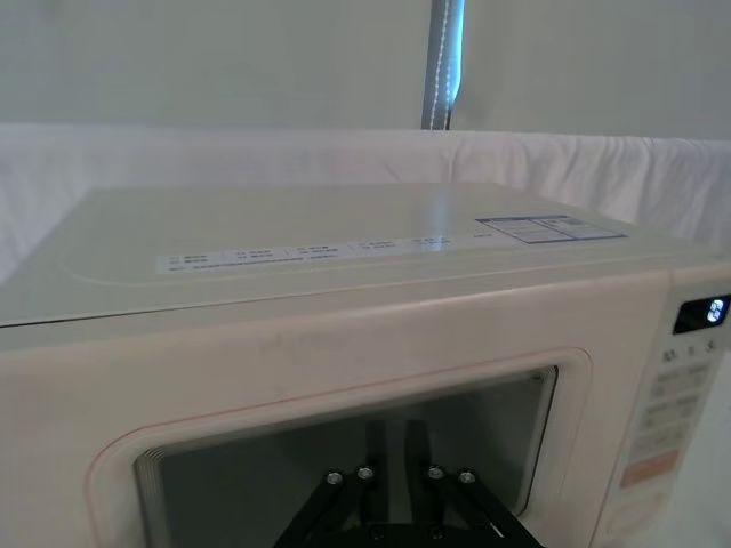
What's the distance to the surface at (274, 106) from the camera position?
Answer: 740mm
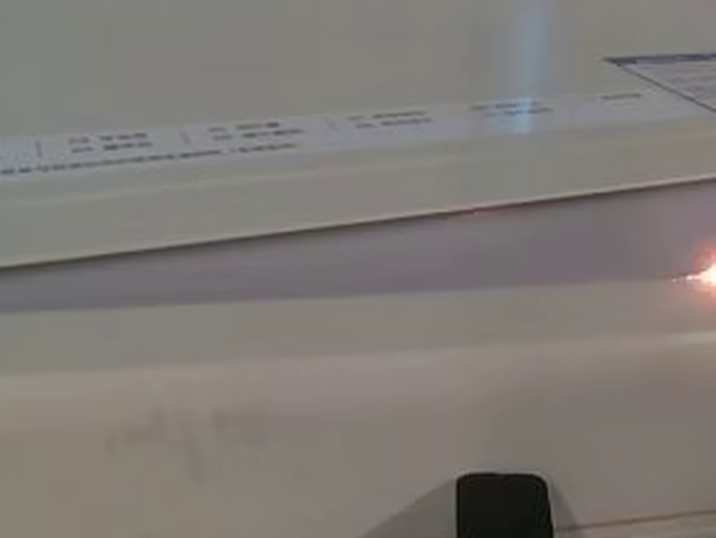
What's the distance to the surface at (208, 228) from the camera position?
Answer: 201mm
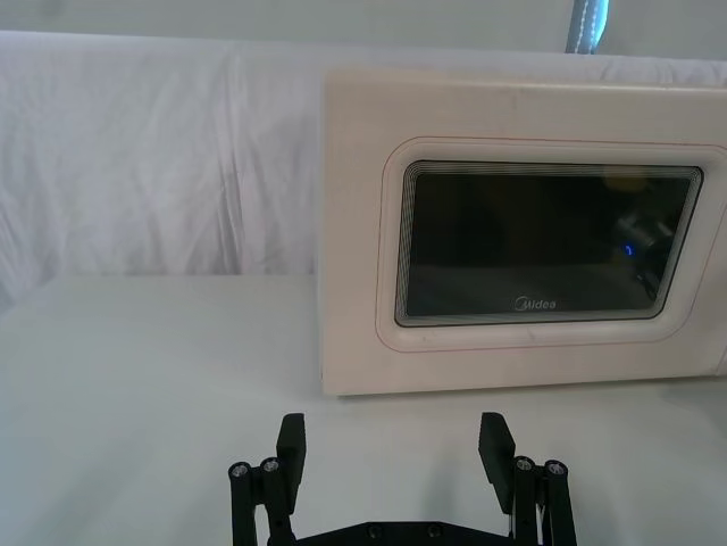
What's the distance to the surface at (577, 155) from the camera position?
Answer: 307mm
